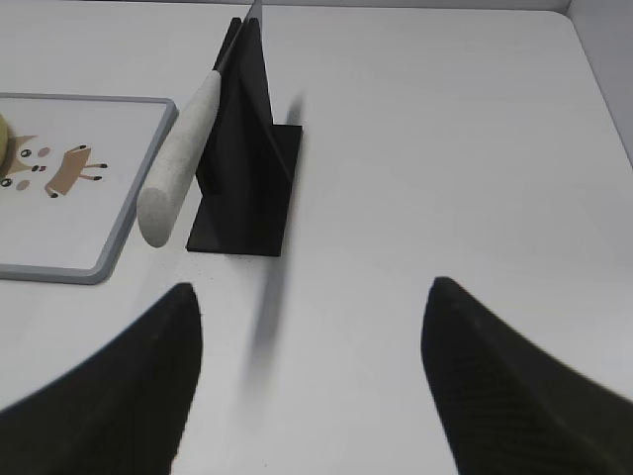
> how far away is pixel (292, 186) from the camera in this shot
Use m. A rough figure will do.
0.45 m.
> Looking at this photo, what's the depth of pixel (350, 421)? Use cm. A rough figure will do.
32 cm.
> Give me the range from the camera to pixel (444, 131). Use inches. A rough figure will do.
19 in.
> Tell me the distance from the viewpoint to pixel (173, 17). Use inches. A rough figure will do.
24 in.
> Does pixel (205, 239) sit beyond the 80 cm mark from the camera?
No.
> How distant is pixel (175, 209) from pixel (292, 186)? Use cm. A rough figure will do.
20 cm.
